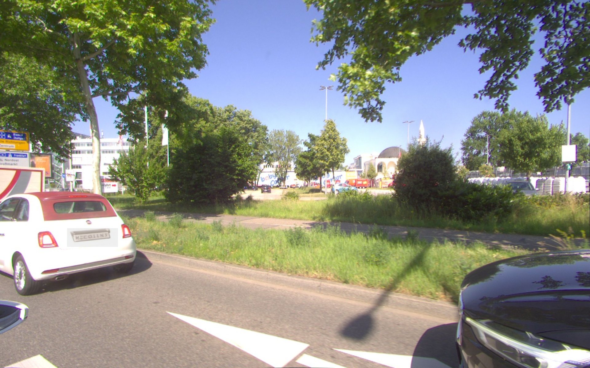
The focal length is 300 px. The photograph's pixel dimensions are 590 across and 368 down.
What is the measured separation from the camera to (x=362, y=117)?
6925 mm

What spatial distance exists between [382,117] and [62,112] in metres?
22.7

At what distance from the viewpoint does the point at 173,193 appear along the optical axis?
812 inches

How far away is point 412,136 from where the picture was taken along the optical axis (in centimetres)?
1377

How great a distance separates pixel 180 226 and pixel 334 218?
641 cm

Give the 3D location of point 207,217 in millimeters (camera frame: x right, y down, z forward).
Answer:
(-4494, 1357, 15396)

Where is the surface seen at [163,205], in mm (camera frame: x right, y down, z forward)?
(-10427, 1161, 23857)

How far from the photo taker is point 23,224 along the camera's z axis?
467 cm

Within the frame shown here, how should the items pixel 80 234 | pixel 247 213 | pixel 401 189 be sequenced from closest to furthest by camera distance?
pixel 80 234 → pixel 401 189 → pixel 247 213

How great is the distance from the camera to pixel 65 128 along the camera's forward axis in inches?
780

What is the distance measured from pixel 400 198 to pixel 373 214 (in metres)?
1.74

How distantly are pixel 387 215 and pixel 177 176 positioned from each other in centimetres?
1291

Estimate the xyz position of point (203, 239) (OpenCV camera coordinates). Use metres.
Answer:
(-2.32, 1.22, 7.61)

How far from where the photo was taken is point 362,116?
6868mm

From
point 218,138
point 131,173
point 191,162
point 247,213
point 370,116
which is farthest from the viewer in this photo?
point 131,173

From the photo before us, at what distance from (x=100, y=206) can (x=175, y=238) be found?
2342 millimetres

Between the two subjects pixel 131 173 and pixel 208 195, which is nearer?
pixel 208 195

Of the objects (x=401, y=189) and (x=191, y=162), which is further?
(x=191, y=162)

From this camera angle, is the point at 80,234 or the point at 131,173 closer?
the point at 80,234

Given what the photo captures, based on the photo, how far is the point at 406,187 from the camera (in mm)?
13178

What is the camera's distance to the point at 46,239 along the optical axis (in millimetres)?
4461

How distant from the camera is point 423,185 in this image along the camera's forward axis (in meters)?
12.7

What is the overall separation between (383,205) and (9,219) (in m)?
12.2
